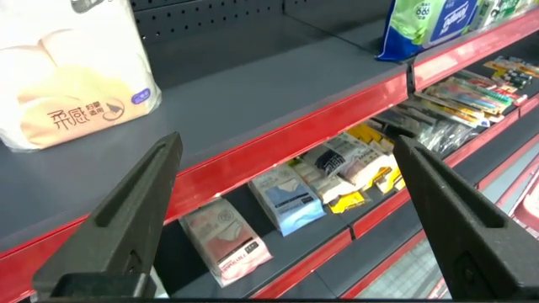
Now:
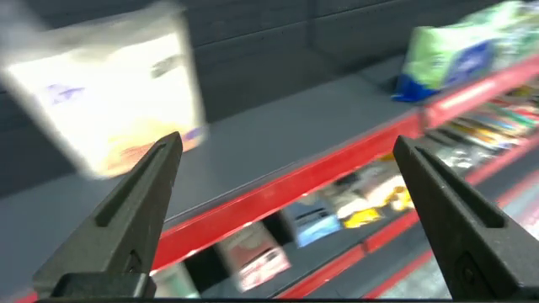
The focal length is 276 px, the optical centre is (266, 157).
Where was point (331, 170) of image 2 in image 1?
[310, 134]
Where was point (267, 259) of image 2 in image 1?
[247, 251]
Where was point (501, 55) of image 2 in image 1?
[485, 13]
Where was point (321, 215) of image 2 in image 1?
[304, 201]
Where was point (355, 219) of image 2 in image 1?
[340, 204]
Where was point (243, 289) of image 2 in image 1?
[224, 283]
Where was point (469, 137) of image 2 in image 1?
[451, 116]
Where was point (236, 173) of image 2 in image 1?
[196, 139]
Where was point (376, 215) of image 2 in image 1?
[362, 199]
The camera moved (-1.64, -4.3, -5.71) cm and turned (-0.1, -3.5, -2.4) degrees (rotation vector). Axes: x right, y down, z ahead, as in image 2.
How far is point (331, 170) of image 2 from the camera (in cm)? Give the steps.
In image 1: (310, 134)
Lens distortion: small
Corrected for the turn = (310, 134) rotated by (0.1, 3.5, 2.4) degrees = (328, 135)
Disparity in y = 135 - 170 = -35 px
Pixels from centre = 135 - 157 = -22 px
Depth = (focal length * move down - pixels from centre * move ahead) / disparity = (276 * (-4.3) - (-22) * (-5.71)) / (-35) = (-1186.8 - 125.62) / (-35) = -1312.42 / (-35) = 37.5 cm
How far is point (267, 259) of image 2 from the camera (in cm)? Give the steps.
In image 1: (247, 251)
Lens distortion: small
Corrected for the turn = (247, 251) rotated by (0.1, 3.5, 2.4) degrees = (260, 250)
Disparity in y = 250 - 259 = -9 px, too small to triangulate
Depth by eye ~ 65.9 cm
